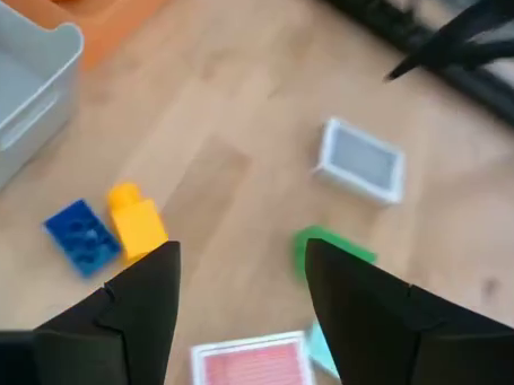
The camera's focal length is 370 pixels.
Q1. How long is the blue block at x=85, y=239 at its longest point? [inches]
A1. 1.9

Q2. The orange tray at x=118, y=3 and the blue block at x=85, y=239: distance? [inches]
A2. 7.4

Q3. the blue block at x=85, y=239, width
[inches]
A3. 1.2

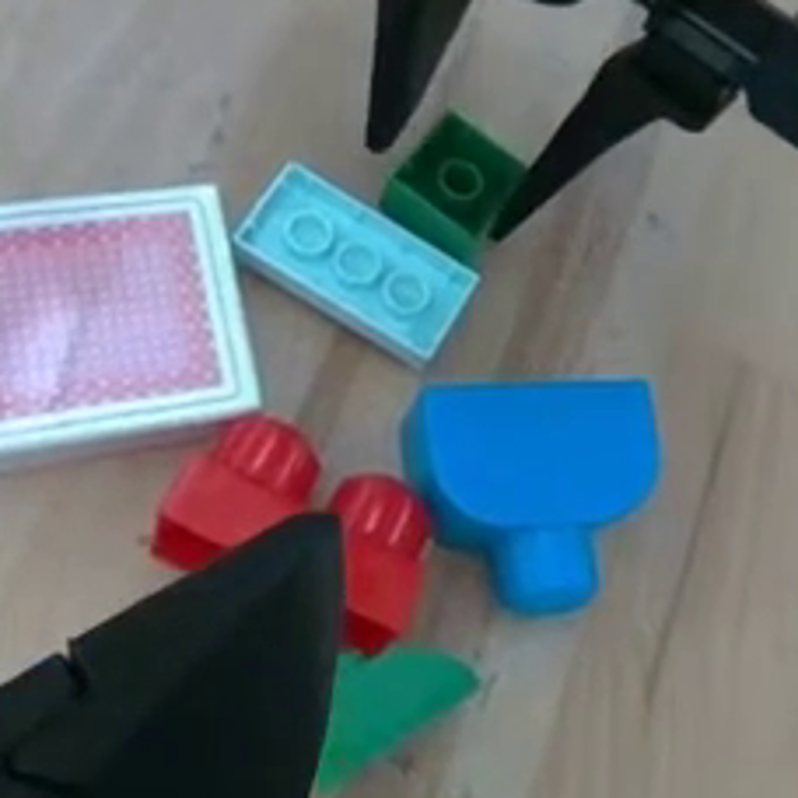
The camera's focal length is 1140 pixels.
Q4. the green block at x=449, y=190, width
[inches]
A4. 1.2

